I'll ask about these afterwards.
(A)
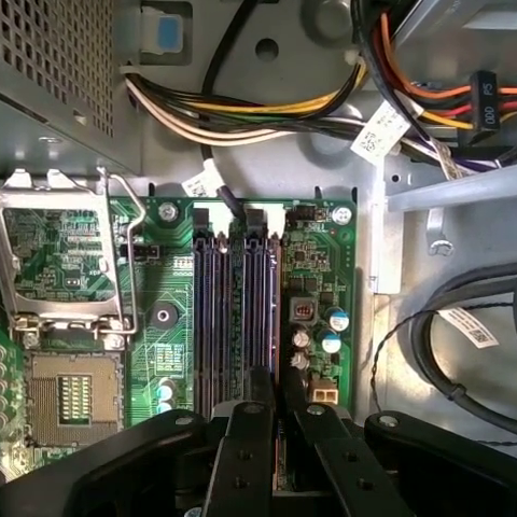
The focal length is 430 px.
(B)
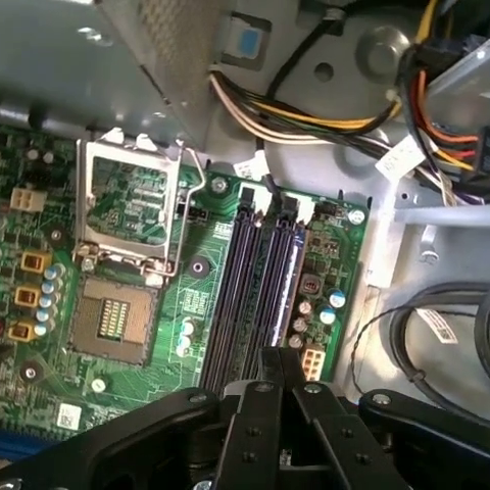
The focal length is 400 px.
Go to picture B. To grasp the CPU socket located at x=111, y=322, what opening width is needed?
4.1 cm
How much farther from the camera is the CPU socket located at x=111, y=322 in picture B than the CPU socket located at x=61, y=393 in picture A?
3.0 cm
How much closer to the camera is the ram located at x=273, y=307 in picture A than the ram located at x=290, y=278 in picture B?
4.3 cm
